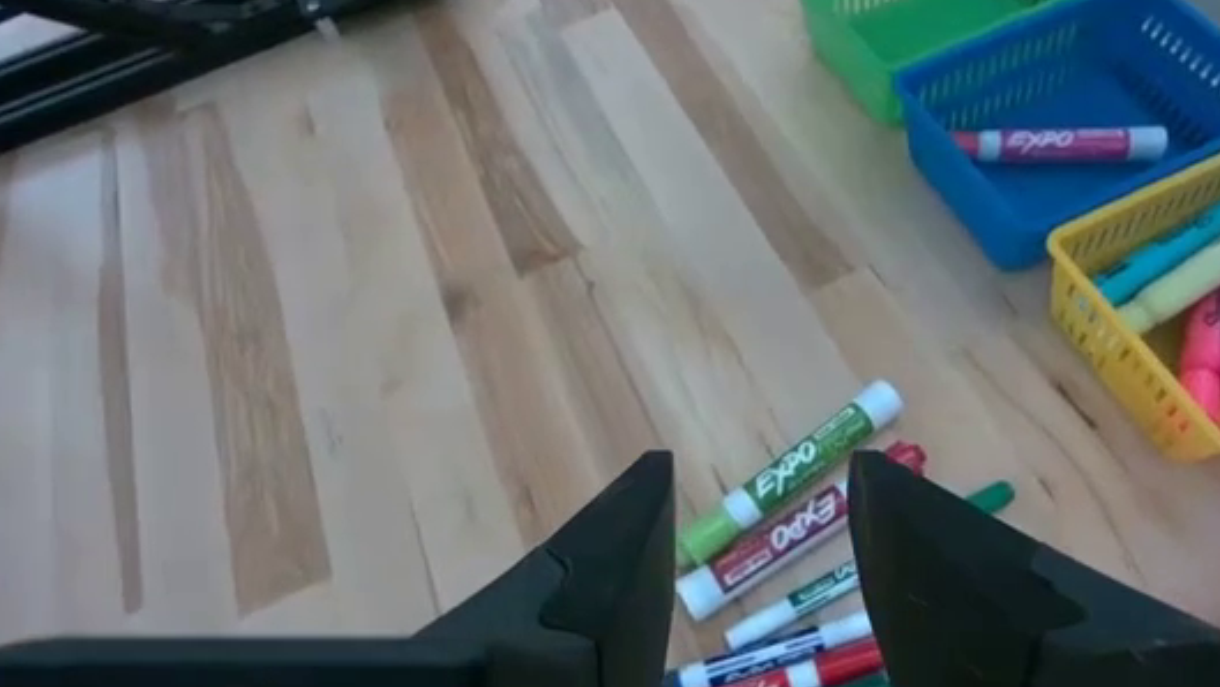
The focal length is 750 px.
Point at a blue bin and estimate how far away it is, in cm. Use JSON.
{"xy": [1110, 63], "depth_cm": 41.8}
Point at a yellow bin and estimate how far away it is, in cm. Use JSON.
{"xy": [1135, 363], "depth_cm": 30.5}
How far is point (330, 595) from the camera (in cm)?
34.2
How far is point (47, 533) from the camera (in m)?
0.374
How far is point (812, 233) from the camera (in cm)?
40.5
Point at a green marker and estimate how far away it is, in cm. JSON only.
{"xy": [875, 409], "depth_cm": 33.6}
